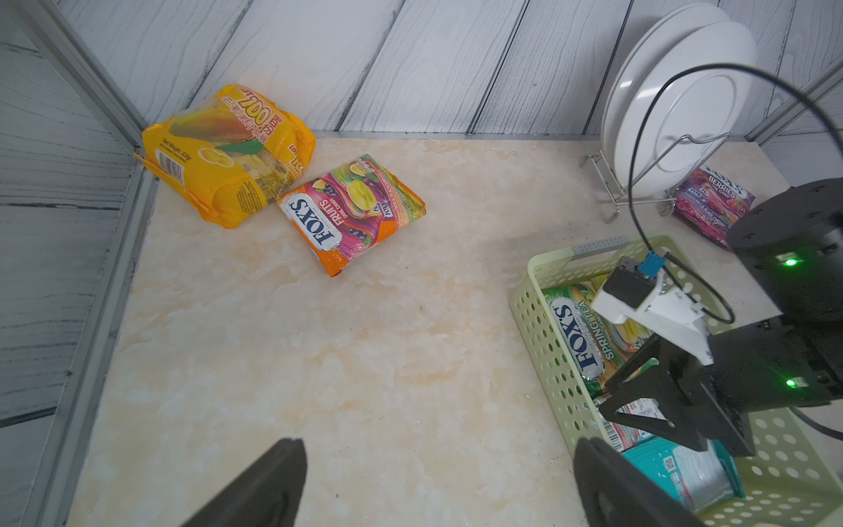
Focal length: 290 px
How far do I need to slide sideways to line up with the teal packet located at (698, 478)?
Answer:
About 27.5 cm right.
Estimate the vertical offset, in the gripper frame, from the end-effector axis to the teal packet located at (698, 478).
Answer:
Shift 22.0 cm down.
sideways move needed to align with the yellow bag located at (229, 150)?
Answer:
Approximately 24.5 cm left.
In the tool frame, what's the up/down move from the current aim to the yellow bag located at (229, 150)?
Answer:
Offset is 5.7 cm up.
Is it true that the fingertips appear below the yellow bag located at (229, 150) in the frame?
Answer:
Yes.
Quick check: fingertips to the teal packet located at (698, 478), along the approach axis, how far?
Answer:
About 12.1 cm.
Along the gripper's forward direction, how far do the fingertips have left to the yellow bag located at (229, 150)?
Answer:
32.3 cm ahead.
